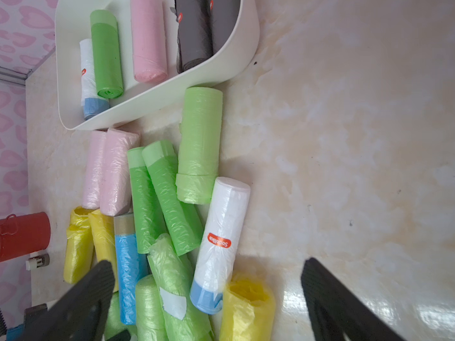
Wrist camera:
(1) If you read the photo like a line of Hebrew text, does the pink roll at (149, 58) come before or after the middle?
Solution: after
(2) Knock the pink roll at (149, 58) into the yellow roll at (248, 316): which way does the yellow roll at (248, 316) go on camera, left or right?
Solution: right
